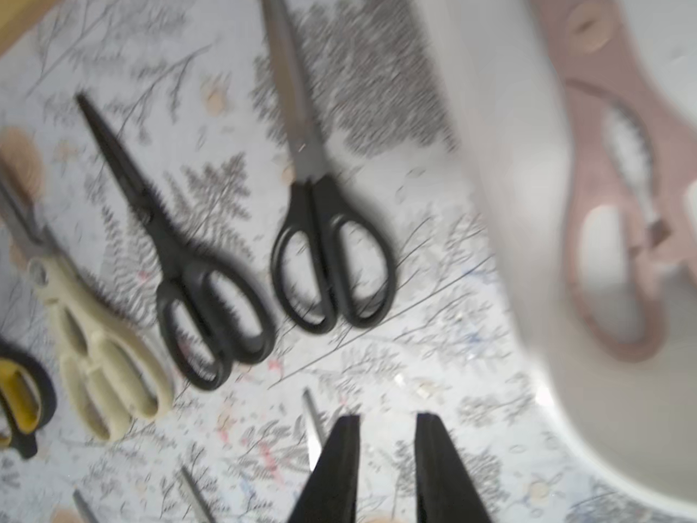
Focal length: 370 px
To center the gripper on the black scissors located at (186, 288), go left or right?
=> Left.
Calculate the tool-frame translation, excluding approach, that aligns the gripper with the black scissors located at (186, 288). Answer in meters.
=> Left 0.115 meters, down 0.035 meters.
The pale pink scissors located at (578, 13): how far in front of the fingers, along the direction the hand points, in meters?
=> 0.092 meters.
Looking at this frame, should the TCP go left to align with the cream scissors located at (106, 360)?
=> Yes.
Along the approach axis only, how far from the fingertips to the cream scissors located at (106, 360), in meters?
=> 0.107 meters.
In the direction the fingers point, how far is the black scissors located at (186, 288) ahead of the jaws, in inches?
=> 4.2 inches.
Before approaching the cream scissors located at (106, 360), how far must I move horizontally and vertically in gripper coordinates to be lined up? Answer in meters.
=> Left 0.178 meters, down 0.086 meters.
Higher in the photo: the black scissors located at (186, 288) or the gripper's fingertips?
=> The black scissors located at (186, 288).
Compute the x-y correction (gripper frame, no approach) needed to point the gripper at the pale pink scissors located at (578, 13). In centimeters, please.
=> Right 7.0 centimeters, up 9.3 centimeters.
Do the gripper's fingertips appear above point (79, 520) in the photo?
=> Yes.
